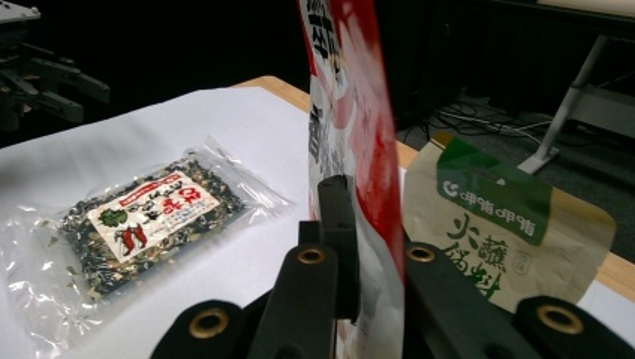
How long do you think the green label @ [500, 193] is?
7.2 cm or so.
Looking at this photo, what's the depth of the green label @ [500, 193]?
Maybe 19.2 cm.
